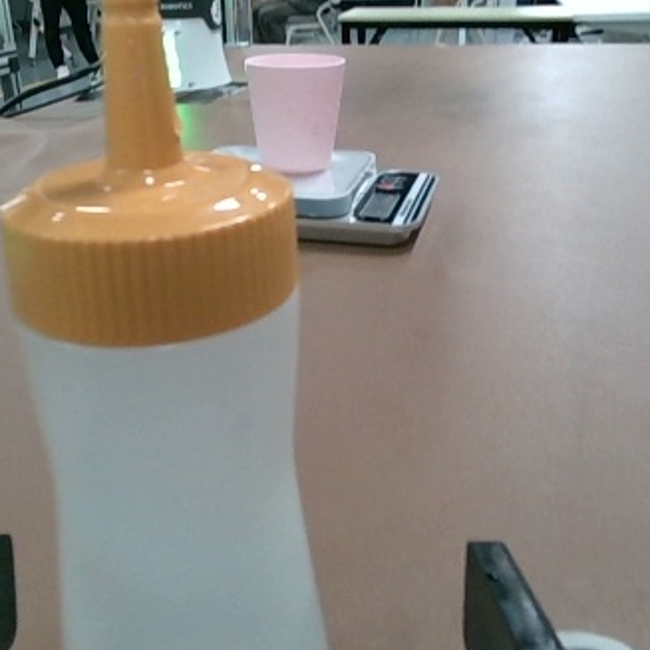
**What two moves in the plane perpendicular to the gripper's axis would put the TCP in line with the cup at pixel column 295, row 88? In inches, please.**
right: 0.5 and up: 5.9

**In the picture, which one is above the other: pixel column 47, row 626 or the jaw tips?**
the jaw tips

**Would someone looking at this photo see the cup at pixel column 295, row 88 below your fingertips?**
no

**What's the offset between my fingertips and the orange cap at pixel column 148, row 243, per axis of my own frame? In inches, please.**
left: 0.5, up: 2.7 and back: 1.6

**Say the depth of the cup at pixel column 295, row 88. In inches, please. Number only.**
22.2

